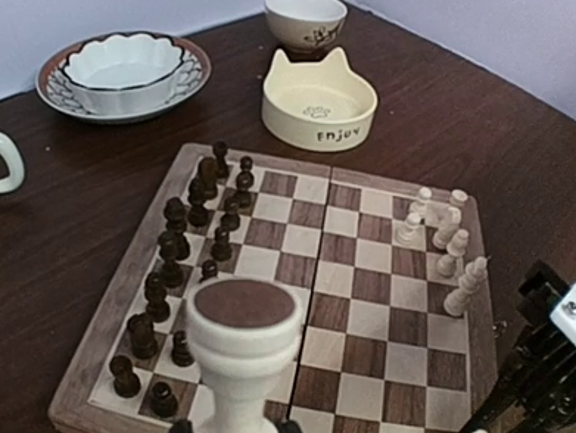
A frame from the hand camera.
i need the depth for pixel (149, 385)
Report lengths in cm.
roughly 29.2 cm
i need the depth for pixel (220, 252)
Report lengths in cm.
roughly 36.6 cm
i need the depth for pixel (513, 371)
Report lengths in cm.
roughly 23.1 cm
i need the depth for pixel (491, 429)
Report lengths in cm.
roughly 26.5 cm
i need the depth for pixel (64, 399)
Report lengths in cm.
roughly 27.5 cm
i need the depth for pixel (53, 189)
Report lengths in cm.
roughly 43.7 cm
